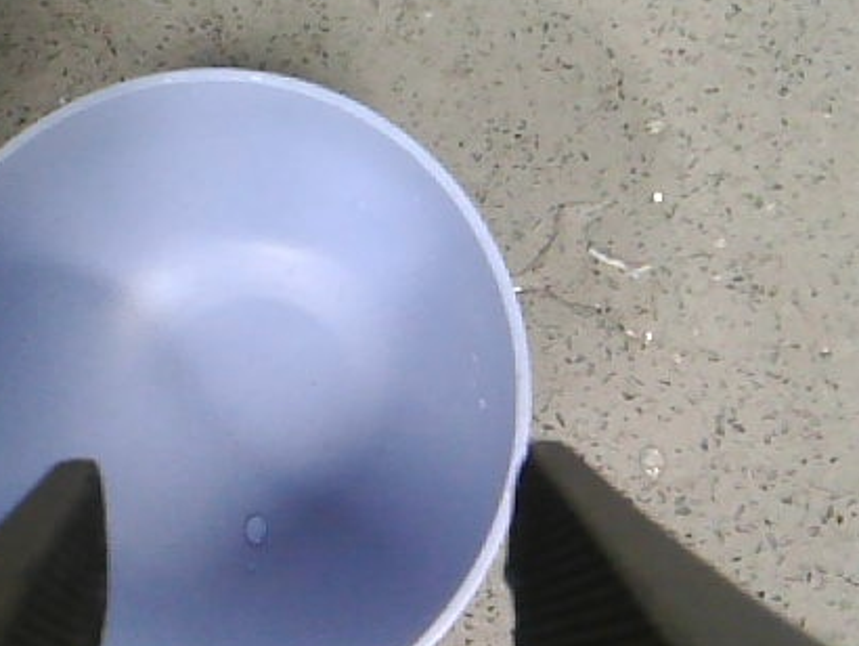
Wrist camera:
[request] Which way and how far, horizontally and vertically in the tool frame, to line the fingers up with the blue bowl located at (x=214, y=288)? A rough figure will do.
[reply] 3 cm to the left, 5 cm down
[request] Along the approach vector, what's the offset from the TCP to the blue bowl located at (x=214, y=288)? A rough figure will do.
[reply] approximately 18 cm
